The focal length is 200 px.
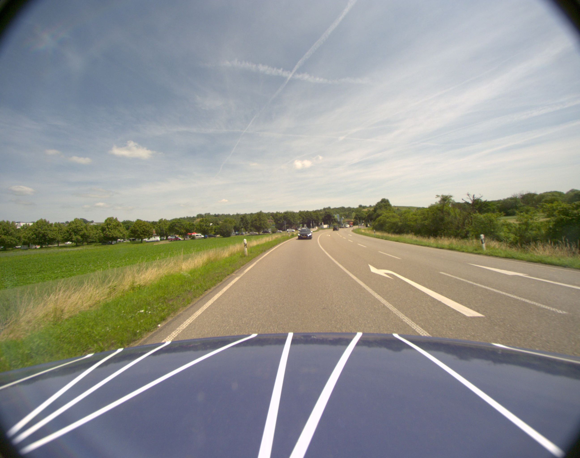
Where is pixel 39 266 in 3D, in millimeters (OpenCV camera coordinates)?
(-28562, 3962, 23105)

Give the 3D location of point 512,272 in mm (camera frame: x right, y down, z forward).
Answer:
(7455, 1372, 6846)

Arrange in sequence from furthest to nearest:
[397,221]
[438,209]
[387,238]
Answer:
[397,221] → [438,209] → [387,238]

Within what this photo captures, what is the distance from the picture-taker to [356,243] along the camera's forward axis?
19.7 m

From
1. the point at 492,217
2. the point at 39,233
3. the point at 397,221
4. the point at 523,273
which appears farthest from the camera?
the point at 39,233

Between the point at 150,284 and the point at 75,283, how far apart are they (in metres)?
8.36

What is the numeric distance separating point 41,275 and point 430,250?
29451 mm

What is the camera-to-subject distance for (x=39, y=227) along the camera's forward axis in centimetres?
7920

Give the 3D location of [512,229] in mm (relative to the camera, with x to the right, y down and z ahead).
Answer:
(16322, -152, 15023)

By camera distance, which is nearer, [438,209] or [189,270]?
[189,270]

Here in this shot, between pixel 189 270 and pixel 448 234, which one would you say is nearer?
pixel 189 270

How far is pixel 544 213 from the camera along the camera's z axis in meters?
13.5

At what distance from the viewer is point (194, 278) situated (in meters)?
6.82

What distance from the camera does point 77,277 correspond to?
1413 centimetres

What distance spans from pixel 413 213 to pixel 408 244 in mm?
21359

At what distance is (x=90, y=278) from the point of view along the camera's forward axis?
12813 millimetres

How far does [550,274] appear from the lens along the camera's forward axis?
21.0 feet

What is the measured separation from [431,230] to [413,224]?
3.57 metres

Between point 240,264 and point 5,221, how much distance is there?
129751 millimetres

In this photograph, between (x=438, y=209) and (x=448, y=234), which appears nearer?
(x=448, y=234)

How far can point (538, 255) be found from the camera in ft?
31.5

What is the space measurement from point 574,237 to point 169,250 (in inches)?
1834

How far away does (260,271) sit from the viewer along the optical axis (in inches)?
318
